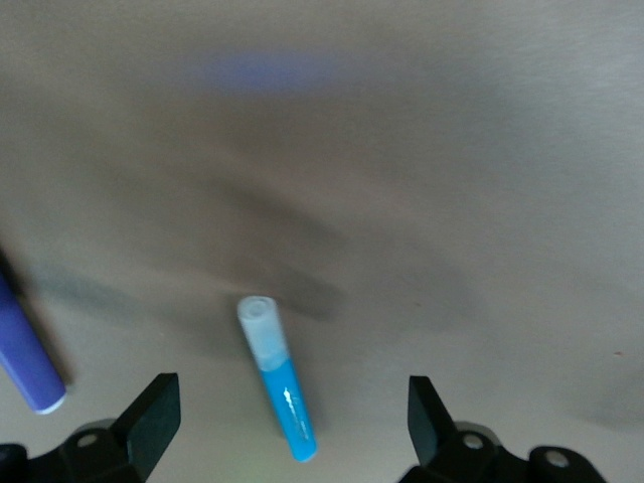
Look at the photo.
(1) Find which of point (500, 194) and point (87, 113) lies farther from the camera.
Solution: point (500, 194)
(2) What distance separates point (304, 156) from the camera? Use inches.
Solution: 5.1
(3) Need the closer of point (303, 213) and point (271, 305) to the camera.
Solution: point (303, 213)
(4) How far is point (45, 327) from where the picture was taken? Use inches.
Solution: 6.7
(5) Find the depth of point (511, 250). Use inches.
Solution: 6.3
